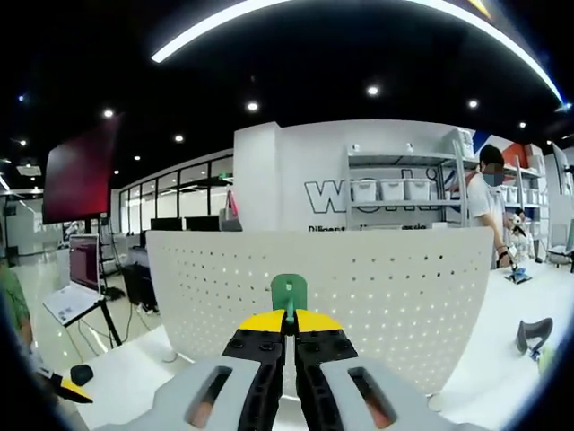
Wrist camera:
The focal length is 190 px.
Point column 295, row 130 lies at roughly 2.74 meters from the camera.
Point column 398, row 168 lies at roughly 2.29 meters from the camera.
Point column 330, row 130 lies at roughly 2.59 meters from the camera.
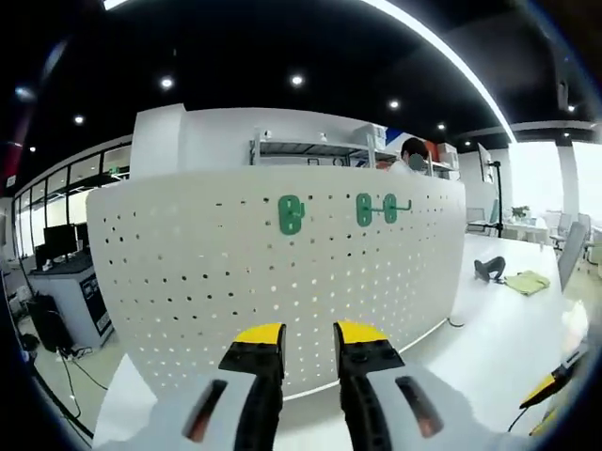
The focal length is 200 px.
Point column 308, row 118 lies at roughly 2.73 meters from the camera.
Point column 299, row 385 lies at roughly 0.26 meters from the camera.
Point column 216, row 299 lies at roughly 0.20 meters from the camera.
